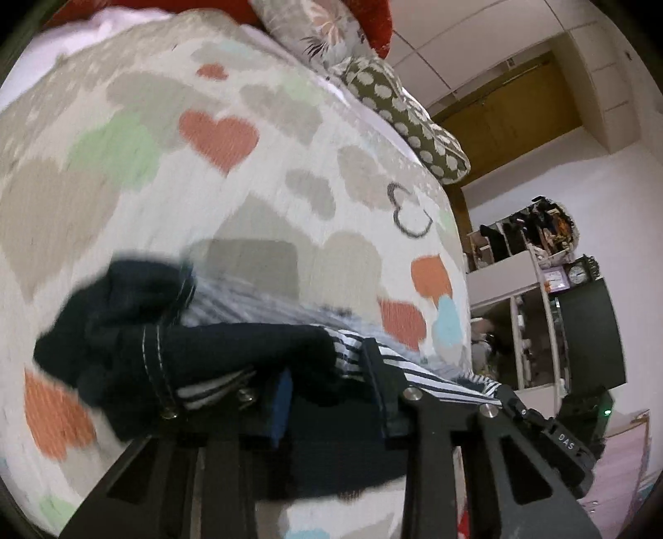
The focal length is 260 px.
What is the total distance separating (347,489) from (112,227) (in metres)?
0.286

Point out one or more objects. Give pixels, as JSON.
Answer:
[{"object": "pants", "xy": [199, 353]}]

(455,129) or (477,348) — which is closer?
(477,348)

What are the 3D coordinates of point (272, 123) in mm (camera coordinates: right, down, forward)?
(-70, -191, 266)

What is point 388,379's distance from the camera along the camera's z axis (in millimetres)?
83

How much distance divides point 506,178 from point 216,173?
3147 mm

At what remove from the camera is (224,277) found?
179 millimetres

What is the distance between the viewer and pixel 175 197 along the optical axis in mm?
169

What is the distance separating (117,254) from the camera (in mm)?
128

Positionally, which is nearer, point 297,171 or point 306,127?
point 297,171

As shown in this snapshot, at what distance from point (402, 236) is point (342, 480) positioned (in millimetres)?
325

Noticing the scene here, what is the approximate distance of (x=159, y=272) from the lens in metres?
0.121

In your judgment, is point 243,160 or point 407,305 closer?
point 243,160

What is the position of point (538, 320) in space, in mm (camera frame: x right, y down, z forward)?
(1351, 266, 1217)

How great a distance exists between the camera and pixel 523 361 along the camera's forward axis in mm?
1061

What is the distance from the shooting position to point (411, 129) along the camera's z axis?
0.521m

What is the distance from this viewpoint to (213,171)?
7.84 inches
